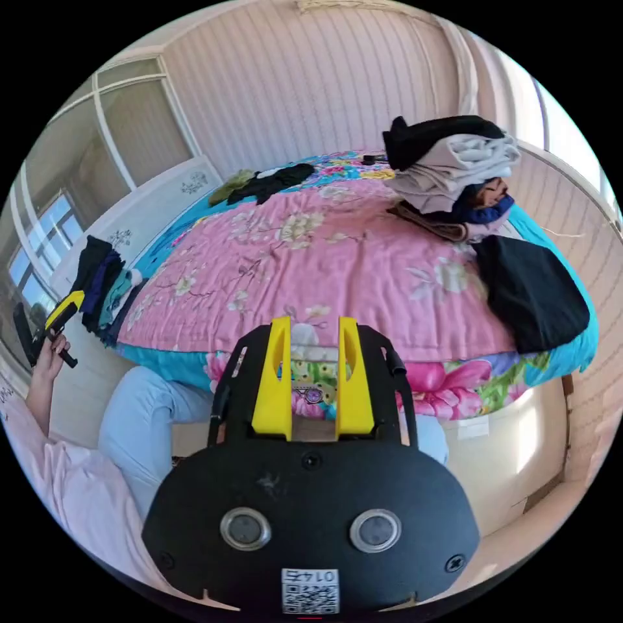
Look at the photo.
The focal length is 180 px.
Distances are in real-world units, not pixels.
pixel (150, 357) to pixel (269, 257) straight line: 0.517m.
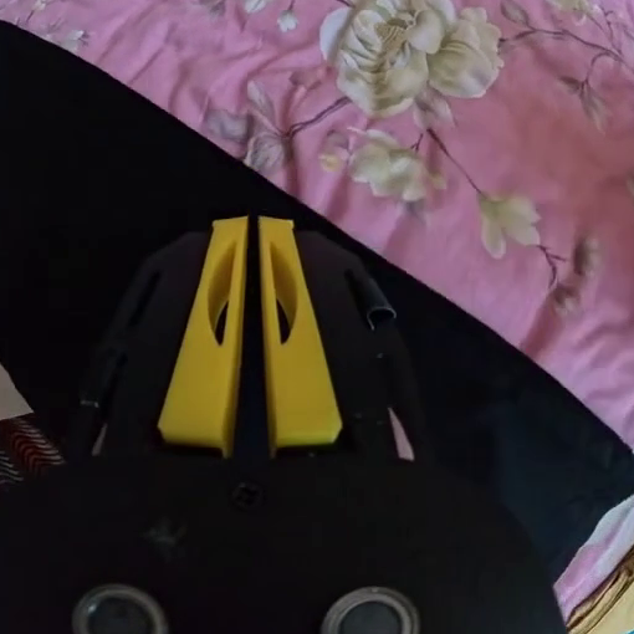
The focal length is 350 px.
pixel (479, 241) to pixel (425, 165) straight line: 0.070m.
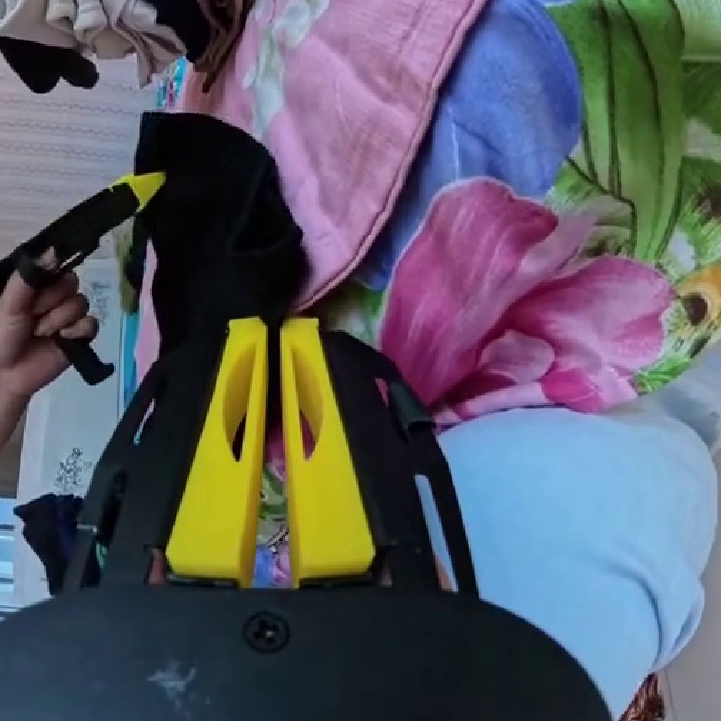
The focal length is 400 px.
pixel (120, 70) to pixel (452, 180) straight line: 2.226m.
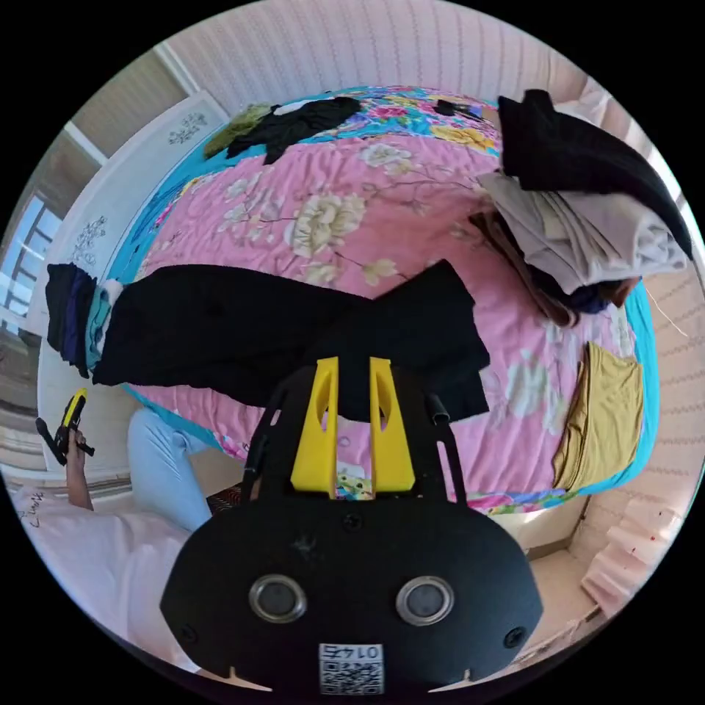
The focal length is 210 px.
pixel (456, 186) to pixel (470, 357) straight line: 0.397m.
